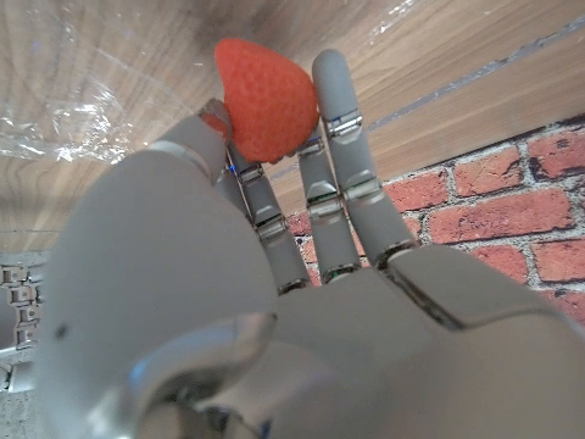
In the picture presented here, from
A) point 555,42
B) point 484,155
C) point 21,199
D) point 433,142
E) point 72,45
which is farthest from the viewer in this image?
point 484,155

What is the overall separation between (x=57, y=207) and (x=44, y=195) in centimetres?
5.9

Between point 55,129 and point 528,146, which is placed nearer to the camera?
point 55,129

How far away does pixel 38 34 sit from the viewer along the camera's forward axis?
5.11 inches

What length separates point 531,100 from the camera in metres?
0.34

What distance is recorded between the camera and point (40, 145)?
21.6cm

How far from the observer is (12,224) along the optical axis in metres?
0.39

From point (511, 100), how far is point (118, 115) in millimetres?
400

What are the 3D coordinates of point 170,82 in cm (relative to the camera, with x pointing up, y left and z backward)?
(8.8, 8.6, -18.3)

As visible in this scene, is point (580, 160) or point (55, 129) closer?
point (55, 129)

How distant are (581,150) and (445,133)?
198 mm

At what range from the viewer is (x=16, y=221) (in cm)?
38.0

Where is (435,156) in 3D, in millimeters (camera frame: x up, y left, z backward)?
(96, -236, -485)

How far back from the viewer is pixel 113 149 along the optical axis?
0.25m

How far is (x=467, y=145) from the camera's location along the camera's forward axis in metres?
0.46

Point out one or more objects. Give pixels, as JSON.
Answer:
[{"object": "red ball", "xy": [265, 83]}]

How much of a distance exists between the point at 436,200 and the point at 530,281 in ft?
0.56

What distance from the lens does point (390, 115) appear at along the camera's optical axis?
30.4 centimetres
